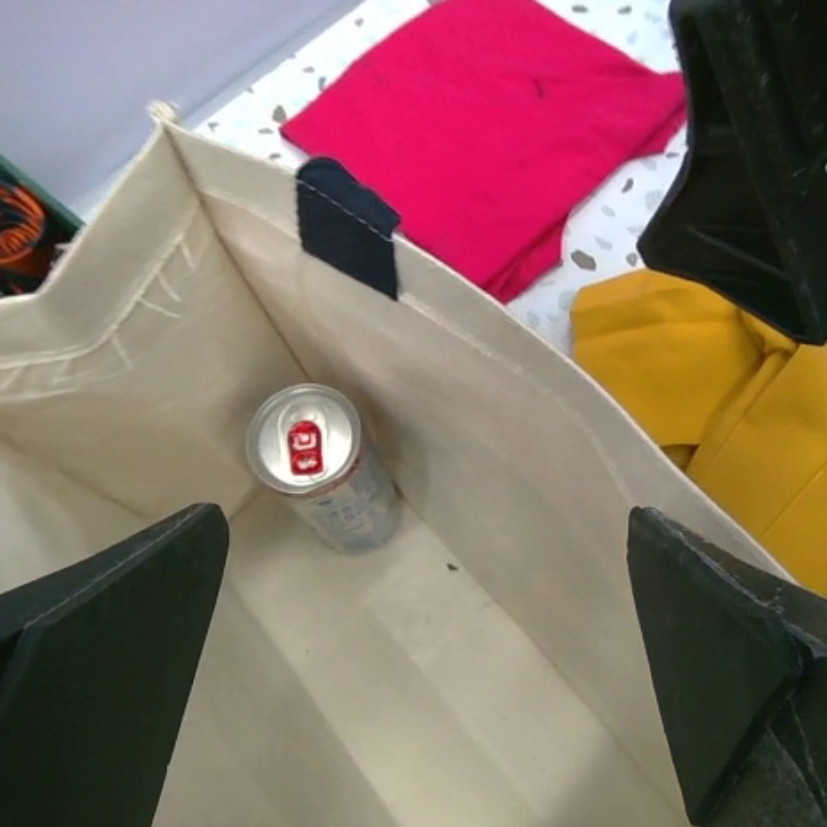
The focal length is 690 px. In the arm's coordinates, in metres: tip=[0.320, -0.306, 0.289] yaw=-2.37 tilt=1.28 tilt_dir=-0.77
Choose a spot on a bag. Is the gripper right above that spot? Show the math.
Bag: pixel (448, 677)
Going straight down, the gripper lands at: (481, 651)
Gap right in the image ≈ -0.019 m
Gap up in the image ≈ -0.014 m
Image right, in the arm's axes = (cos(yaw), sin(yaw)) = (cos(-2.37), sin(-2.37)) = (-0.717, -0.697)
Image up, in the arm's axes = (-sin(yaw), cos(yaw)) = (0.697, -0.717)
Move = gap right × image right + gap up × image up = -0.019 × (-0.717, -0.697) + (-0.014) × (0.697, -0.717) = (0.004, 0.023) m
New position = tip + move = (0.320, -0.306) + (0.004, 0.023) = (0.324, -0.283) m
Length of the move = √(0.004² + 0.023²) = 0.023 m
Lined up (within 0.02 m)? 0.023 ≥ 0.02, so no
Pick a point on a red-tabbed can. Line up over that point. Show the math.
Red-tabbed can: pixel (311, 449)
Going straight down, the gripper lands at: (481, 651)
Gap right in the image ≈ -0.069 m
Gap up in the image ≈ 0.071 m
Image right, in the arm's axes = (cos(yaw), sin(yaw)) = (cos(-2.37), sin(-2.37)) = (-0.717, -0.697)
Image up, in the arm's axes = (-sin(yaw), cos(yaw)) = (0.697, -0.717)
Move = gap right × image right + gap up × image up = -0.069 × (-0.717, -0.697) + 0.071 × (0.697, -0.717) = (0.099, -0.003) m
New position = tip + move = (0.320, -0.306) + (0.099, -0.003) = (0.419, -0.309) m
Length of the move = √(0.099² + (-0.003)²) = 0.099 m
Lined up already (within 0.02 m)? 0.099 ≥ 0.02, so no
